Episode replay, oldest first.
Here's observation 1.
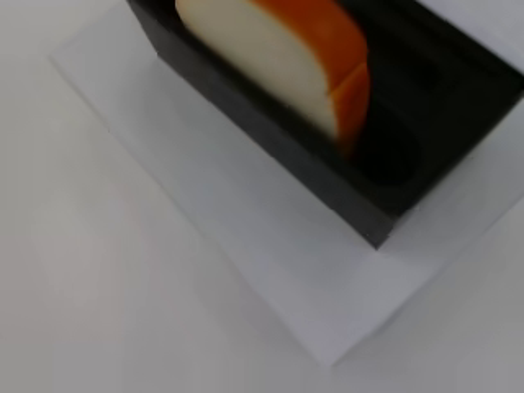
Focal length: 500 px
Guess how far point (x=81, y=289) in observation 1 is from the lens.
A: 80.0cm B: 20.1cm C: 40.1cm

C

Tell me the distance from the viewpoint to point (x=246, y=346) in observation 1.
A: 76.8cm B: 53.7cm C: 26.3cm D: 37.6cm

D

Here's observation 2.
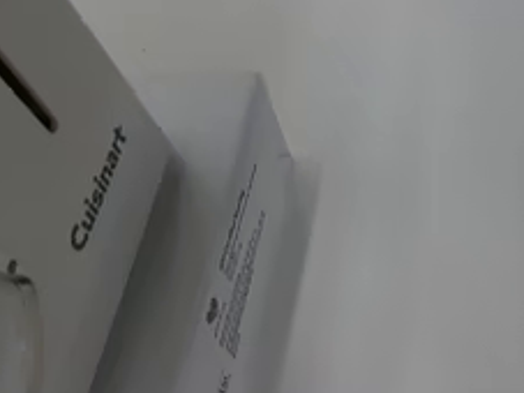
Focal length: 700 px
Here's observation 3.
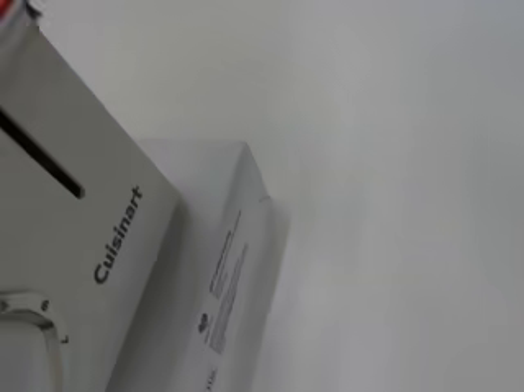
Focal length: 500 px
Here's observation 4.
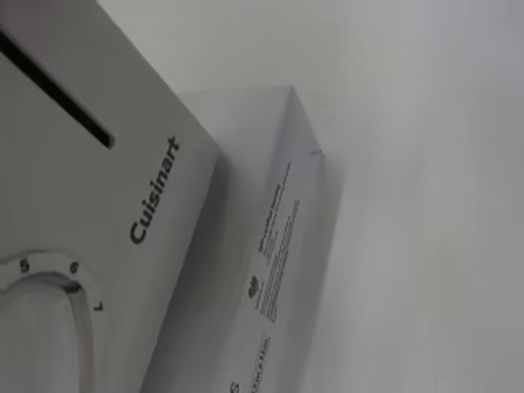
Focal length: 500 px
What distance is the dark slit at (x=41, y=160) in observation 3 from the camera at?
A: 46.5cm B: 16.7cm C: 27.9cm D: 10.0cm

B

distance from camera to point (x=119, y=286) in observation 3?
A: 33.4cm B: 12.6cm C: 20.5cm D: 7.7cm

C

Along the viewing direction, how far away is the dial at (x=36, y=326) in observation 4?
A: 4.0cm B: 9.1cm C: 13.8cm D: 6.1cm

C

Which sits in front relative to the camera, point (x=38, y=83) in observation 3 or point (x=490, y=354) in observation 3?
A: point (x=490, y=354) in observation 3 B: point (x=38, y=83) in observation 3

B

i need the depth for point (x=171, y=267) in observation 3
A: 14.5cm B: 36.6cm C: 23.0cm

C

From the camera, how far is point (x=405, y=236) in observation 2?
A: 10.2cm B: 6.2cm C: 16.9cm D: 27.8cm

D

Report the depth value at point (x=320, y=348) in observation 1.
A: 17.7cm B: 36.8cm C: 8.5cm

B

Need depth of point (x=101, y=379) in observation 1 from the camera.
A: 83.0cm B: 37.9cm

B

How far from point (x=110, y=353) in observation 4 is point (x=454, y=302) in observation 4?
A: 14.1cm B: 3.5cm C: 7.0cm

A

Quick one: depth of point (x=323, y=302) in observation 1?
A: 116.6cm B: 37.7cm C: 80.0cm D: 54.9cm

B

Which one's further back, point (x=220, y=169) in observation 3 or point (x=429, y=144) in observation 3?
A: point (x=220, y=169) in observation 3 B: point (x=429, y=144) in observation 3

B

